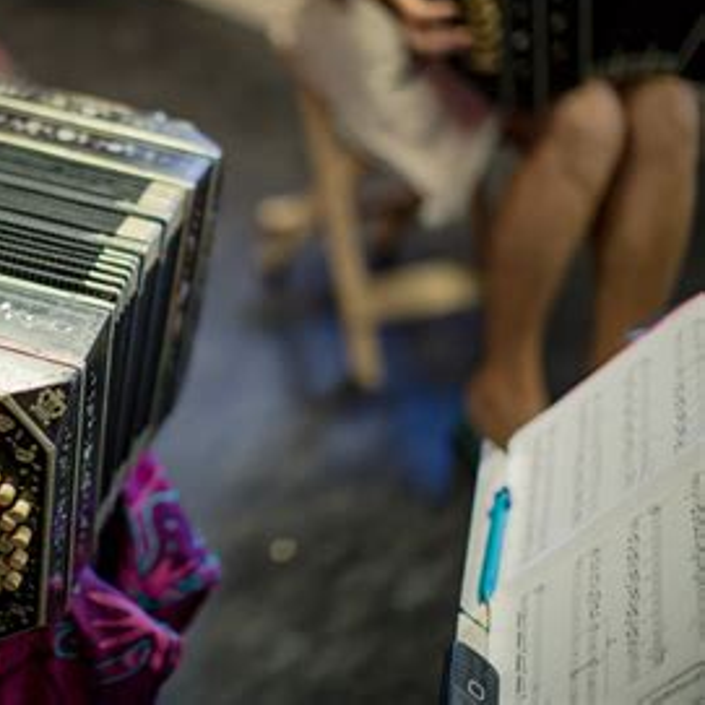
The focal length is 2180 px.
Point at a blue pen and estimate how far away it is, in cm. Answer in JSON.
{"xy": [495, 545], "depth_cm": 172.8}
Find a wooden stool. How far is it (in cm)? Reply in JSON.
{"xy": [349, 251], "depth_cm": 265.2}
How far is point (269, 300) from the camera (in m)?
2.864
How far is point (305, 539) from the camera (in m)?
2.438
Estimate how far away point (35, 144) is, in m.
1.781
